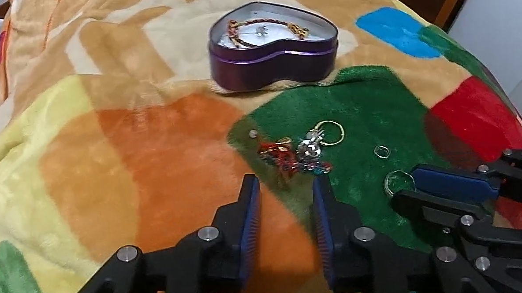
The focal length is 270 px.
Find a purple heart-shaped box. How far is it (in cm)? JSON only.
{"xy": [278, 54], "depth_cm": 18.3}
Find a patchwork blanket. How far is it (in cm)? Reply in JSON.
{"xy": [116, 141], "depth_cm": 12.5}
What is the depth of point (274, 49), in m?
0.182
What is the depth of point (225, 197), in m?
0.120
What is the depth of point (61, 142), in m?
0.110
